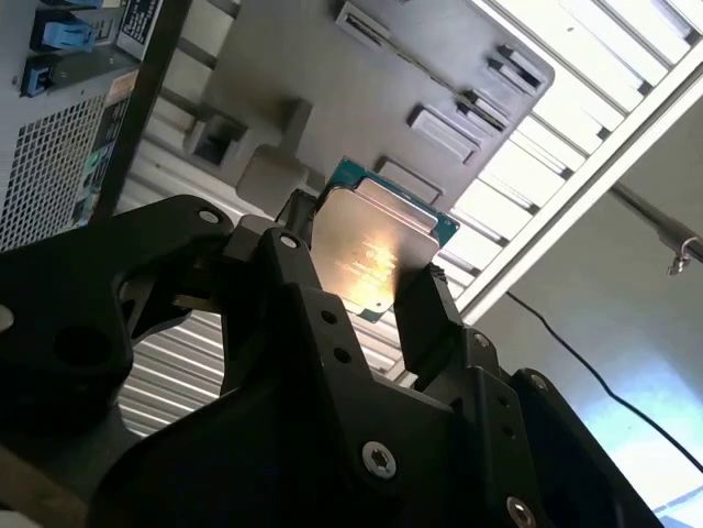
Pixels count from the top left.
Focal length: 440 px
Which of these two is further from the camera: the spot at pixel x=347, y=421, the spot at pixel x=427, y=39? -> spot at pixel x=427, y=39
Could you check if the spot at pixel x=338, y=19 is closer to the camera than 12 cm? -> No
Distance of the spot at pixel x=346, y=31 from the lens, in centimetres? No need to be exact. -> 28
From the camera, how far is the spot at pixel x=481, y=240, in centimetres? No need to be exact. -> 40
